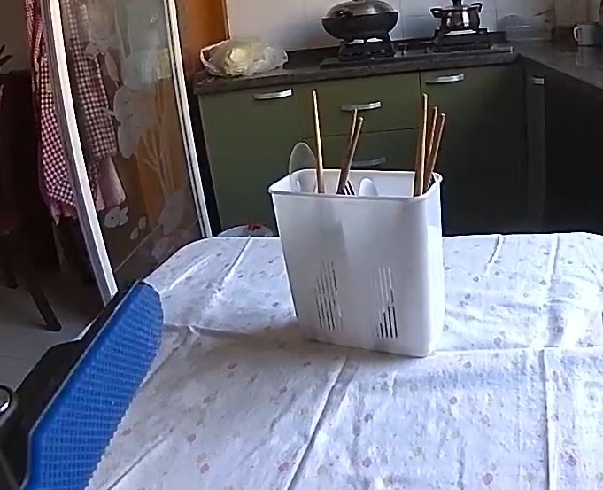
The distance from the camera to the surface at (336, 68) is 1.98 m.
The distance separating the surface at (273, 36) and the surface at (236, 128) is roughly 0.65 m.
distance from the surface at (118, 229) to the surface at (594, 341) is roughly 1.36 m
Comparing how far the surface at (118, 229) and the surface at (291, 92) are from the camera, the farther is the surface at (291, 92).
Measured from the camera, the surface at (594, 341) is 0.44 m away.
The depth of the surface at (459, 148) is 2.03 m.
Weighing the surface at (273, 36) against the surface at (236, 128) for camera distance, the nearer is the surface at (236, 128).
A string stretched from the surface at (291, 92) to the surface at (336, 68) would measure 0.19 m.
